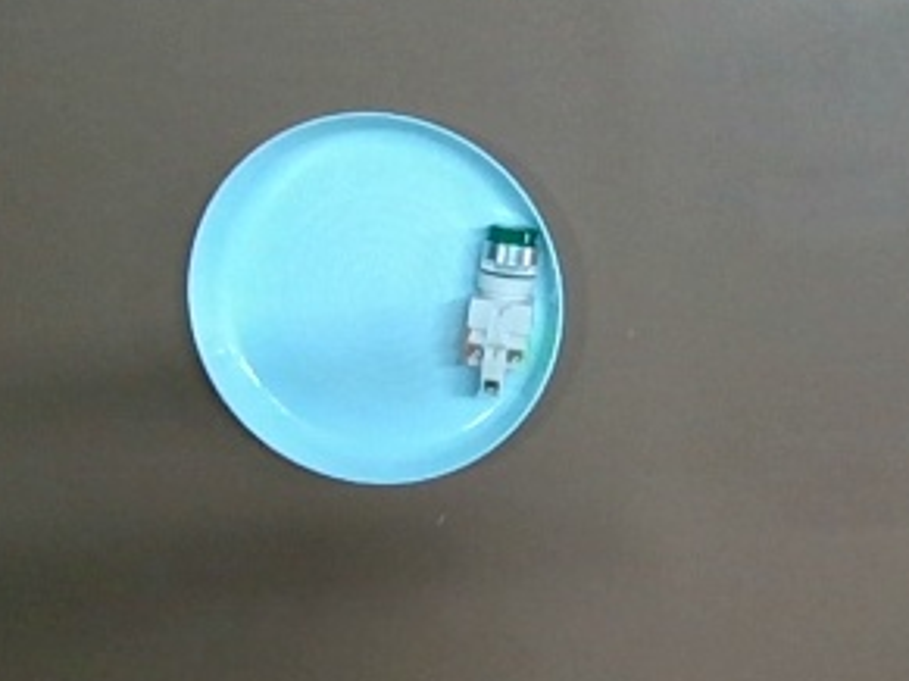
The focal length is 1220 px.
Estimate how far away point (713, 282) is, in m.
0.604
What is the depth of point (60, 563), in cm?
64.5
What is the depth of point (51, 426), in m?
0.628
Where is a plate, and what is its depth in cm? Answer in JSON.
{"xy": [338, 242], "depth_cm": 60.1}
